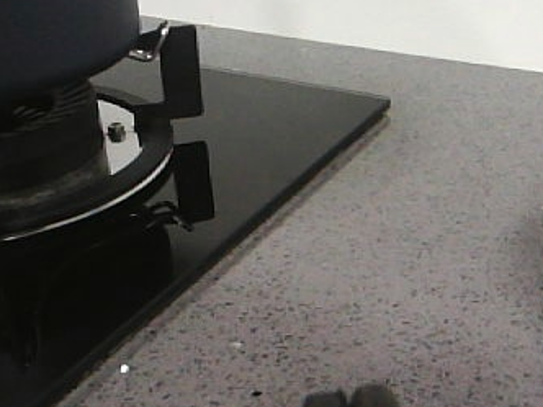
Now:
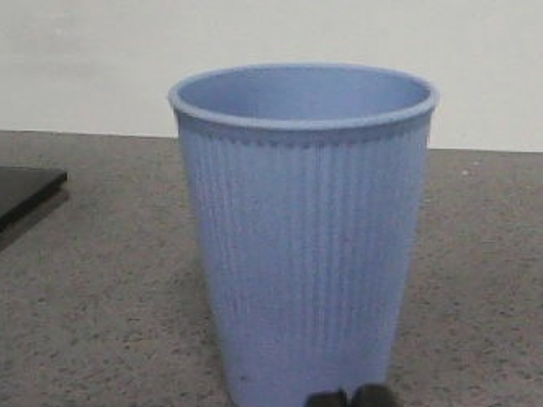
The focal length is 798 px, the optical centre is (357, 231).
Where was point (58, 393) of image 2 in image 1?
[404, 348]
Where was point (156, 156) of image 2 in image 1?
[471, 86]
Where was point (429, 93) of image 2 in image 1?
out of view
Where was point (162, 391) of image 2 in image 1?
[504, 367]
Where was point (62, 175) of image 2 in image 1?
[387, 102]
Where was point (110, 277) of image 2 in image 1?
[439, 224]
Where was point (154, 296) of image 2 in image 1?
[485, 253]
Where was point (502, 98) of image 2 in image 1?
out of view
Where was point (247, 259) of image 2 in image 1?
out of view
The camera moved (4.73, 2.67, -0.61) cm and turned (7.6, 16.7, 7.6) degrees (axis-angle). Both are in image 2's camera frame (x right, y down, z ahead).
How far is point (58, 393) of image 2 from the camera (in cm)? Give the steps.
Match in image 1: (404, 348)
Lens distortion: small
Corrected for the turn = (404, 348) rotated by (-7.6, -16.7, -7.6) degrees = (190, 472)
Disparity in x = 190 − 58 = 132 px
Pixels from centre = 190 − 357 = -167 px
Depth = (focal length × move right − pixels from centre × move ahead) / disparity = (798 × 4.73 − (-167) × (-0.61)) / 132 = (3774.54 − 101.87) / 132 = 3672.67 / 132 = 27.8 cm
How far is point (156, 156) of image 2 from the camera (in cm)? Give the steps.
Match in image 1: (471, 86)
Lens distortion: small
Corrected for the turn = (471, 86) rotated by (-7.6, -16.7, -7.6) degrees = (224, 195)
Disparity in x = 224 − 156 = 68 px
Pixels from centre = 224 − 357 = -133 px
Depth = (focal length × move right − pixels from centre × move ahead) / disparity = (798 × 4.73 − (-133) × (-0.61)) / 68 = (3774.54 − 81.13) / 68 = 3693.41 / 68 = 54.3 cm
